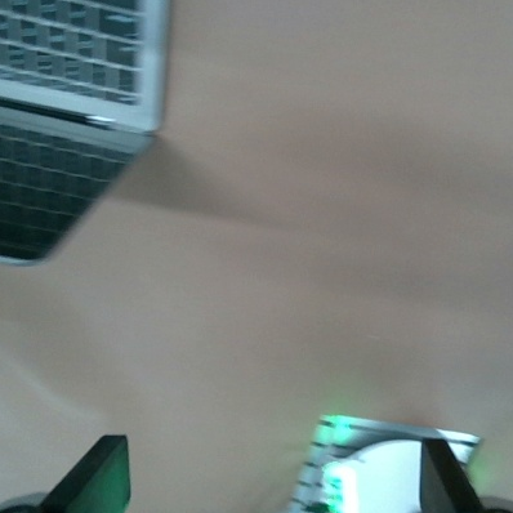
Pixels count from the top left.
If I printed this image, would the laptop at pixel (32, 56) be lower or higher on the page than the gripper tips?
In the image, the laptop at pixel (32, 56) appears higher than the gripper tips.

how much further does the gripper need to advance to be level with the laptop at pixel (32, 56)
Around 0.214 m to go.

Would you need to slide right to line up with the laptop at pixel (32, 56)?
No

